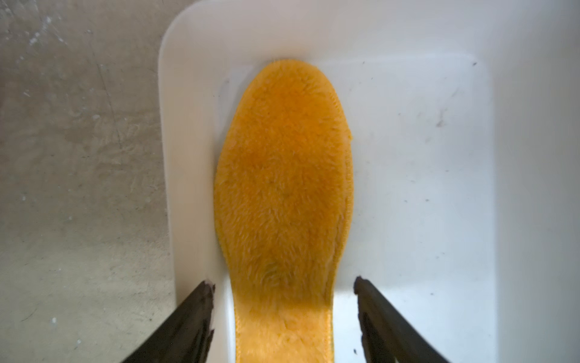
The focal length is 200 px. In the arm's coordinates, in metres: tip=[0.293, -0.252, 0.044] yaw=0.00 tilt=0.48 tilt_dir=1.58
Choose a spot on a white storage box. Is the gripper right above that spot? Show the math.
White storage box: at (423, 157)
Going straight down, the gripper lands at: (288, 277)
Gap right in the picture ≈ 0.082 m
Gap up in the picture ≈ 0.061 m
Picture right, in the arm's axes = (cos(yaw), sin(yaw)) = (cos(0.00), sin(0.00)) = (1.000, 0.000)
Picture up, in the arm's axes = (-sin(yaw), cos(yaw)) = (0.000, 1.000)
Move = gap right · picture right + gap up · picture up = 0.082 · (1.000, 0.000) + 0.061 · (0.000, 1.000) = (0.082, 0.061) m
New position = tip + move = (0.293, -0.252) + (0.082, 0.061) = (0.375, -0.191) m
Length of the move = √(0.082² + 0.061²) = 0.102 m
Lined up (within 0.02 m)? 0.102 ≥ 0.02, so no
